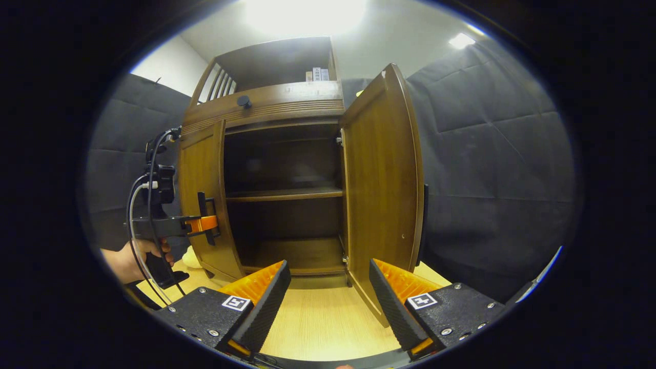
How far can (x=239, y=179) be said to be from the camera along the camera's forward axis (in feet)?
2.094

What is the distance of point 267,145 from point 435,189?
2.774 feet

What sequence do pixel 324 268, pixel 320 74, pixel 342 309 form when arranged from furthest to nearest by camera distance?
pixel 320 74
pixel 324 268
pixel 342 309

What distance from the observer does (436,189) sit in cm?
72.2

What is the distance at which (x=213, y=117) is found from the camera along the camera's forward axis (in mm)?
369

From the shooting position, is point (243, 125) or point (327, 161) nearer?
point (243, 125)

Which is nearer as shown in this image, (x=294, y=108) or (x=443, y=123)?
(x=294, y=108)

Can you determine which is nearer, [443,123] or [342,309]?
[342,309]

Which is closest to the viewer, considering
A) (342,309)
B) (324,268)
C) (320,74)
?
(342,309)

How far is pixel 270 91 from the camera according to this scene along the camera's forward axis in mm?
388

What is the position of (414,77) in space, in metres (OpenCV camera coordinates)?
(0.569, -0.839, 0.748)

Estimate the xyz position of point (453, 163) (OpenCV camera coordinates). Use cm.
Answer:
(59.5, -13.7, 61.9)

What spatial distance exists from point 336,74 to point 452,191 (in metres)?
0.756

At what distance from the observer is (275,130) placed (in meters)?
0.438

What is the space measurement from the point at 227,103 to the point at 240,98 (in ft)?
0.203

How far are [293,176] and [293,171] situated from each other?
1.9 cm

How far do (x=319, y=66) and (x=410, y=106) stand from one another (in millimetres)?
867

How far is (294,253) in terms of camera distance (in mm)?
563

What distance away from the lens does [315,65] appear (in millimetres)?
660

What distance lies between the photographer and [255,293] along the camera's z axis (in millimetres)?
83

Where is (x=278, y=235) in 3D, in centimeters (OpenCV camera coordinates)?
(-24.3, 25.7, 73.9)

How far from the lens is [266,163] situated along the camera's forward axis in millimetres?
652

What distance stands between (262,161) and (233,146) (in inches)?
5.90
